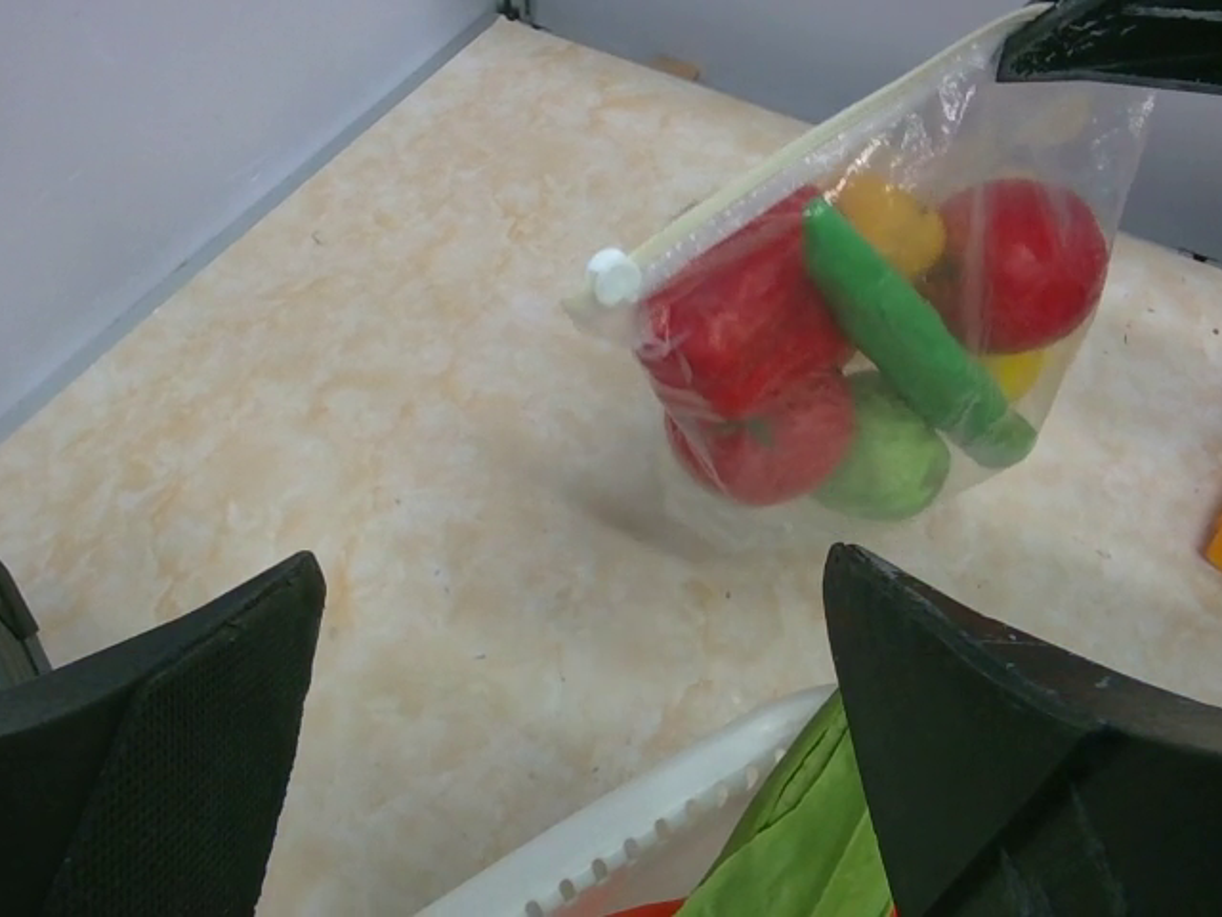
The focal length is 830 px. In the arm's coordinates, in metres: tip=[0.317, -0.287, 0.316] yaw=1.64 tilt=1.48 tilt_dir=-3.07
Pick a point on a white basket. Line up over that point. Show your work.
White basket: pixel (623, 858)
Where the gripper would land: (599, 855)
Offset right in the picture ≈ 0.009 m
Offset up in the picture ≈ -0.024 m
Picture right, in the arm's axes = (cos(yaw), sin(yaw)) = (cos(1.64), sin(1.64)) = (-0.069, 0.998)
Picture up, in the arm's axes = (-sin(yaw), cos(yaw)) = (-0.998, -0.069)
Move = offset right * picture right + offset up * picture up = 0.009 * (-0.069, 0.998) + (-0.024) * (-0.998, -0.069) = (0.023, 0.011) m
Goal = tip + move = (0.317, -0.287) + (0.023, 0.011) = (0.340, -0.276) m
Length of the move = sqrt(0.023^2 + 0.011^2) = 0.025 m
Lined up before the move (within 0.02 m)? 0.025 >= 0.02, so no
